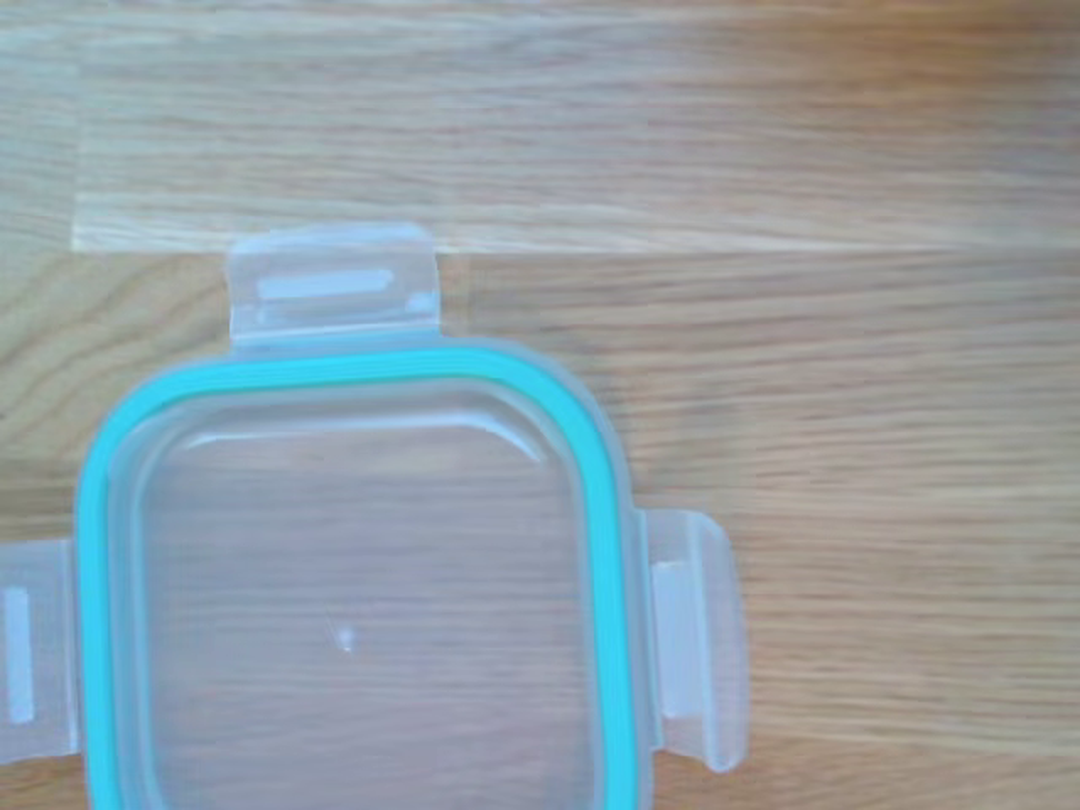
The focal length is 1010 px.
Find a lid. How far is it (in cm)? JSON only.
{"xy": [377, 581], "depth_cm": 22.9}
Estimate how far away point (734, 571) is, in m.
0.203
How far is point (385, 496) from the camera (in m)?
0.230
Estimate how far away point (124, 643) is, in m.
0.234
